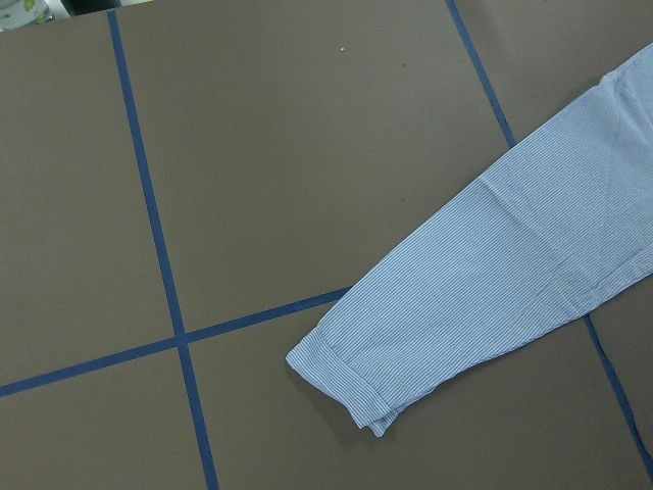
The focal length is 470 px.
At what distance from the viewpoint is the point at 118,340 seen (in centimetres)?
45.8

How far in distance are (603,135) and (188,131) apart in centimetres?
47.1

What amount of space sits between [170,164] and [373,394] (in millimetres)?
316

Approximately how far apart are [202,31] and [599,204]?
1.615 feet

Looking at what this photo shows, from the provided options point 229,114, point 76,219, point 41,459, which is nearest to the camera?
point 41,459

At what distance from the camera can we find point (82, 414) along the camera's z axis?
439 mm

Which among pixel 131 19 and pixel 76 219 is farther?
pixel 131 19

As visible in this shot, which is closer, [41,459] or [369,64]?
[41,459]

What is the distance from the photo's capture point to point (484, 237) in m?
0.506

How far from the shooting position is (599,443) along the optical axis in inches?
18.05

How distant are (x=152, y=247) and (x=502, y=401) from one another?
14.99 inches

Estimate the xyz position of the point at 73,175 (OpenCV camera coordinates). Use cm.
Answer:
(-26.6, -7.6, 49.8)

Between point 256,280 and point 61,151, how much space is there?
9.91 inches

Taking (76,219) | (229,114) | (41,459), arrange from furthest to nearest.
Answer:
(229,114)
(76,219)
(41,459)

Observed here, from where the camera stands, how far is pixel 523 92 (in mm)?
557

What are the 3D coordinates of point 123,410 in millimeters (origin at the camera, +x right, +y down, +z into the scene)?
(-189, 152, 442)

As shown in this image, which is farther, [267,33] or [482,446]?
[267,33]

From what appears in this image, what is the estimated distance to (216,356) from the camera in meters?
0.459

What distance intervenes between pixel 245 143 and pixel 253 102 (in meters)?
0.051

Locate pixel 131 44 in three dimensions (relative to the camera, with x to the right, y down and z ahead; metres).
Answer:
(-0.225, -0.233, 0.543)

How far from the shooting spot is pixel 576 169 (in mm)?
533

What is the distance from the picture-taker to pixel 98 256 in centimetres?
47.8

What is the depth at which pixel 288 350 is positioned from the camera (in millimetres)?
465
